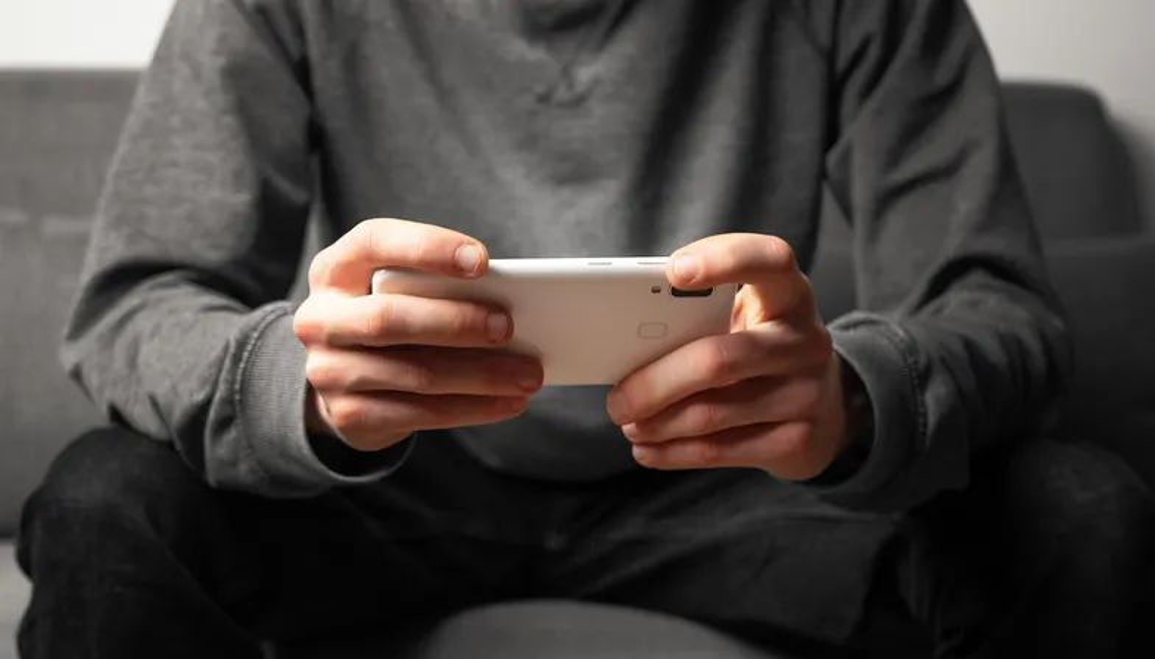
Along its longest axis, how long is the white smartphone? 14.6cm
